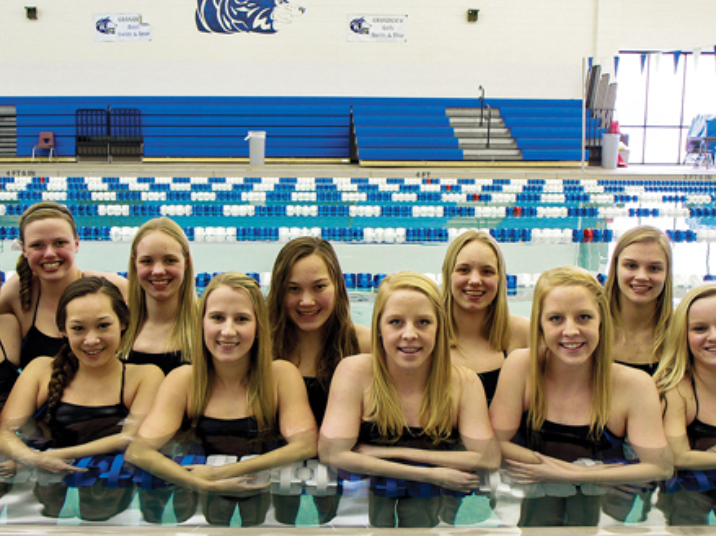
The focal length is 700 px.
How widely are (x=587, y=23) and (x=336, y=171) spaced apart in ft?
20.7

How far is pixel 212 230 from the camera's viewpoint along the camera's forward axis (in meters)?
6.03

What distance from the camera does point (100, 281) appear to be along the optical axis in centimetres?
201

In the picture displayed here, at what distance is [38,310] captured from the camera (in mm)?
2593

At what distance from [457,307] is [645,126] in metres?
17.3

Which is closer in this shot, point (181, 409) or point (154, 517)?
point (154, 517)

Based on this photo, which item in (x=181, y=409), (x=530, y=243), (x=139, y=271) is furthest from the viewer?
(x=530, y=243)

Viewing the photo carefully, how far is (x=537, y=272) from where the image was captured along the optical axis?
5.23 m

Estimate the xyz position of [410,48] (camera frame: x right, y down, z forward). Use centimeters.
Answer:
(104, -444, 1402)

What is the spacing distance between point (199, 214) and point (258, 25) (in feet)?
25.2

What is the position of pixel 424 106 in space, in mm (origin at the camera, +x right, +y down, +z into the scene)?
(1347, -3274, 14135)

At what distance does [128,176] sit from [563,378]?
10456 mm

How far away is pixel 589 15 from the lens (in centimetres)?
1405

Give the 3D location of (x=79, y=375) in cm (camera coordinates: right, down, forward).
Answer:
(-85, 33, 208)

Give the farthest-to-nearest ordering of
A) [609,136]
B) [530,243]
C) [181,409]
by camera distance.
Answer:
[609,136] → [530,243] → [181,409]

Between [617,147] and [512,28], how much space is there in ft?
10.4

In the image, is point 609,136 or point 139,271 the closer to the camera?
point 139,271

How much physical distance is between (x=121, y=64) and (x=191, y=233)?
918cm

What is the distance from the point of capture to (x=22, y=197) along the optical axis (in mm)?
8367

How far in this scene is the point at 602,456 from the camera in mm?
1917

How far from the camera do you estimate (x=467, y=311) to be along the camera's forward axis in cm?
236

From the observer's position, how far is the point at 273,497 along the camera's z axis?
70.4 inches

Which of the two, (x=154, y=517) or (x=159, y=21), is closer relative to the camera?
(x=154, y=517)
